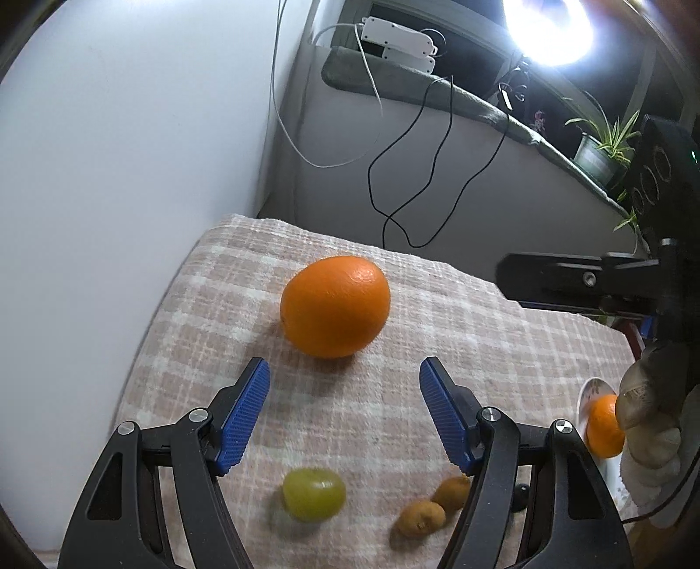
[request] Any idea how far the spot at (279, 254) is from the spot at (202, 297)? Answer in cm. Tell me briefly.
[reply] It's about 8.2cm.
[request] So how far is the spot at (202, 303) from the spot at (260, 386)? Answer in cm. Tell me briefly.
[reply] About 11.5cm, straight-line.
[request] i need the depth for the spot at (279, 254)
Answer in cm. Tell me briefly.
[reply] Close to 24.2cm.
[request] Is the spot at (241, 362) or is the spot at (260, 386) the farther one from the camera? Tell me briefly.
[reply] The farther one is the spot at (241, 362).
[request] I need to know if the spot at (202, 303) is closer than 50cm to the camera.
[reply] yes
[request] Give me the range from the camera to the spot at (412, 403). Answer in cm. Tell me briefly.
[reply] I'd say 18.2cm.
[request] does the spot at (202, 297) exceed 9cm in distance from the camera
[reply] yes
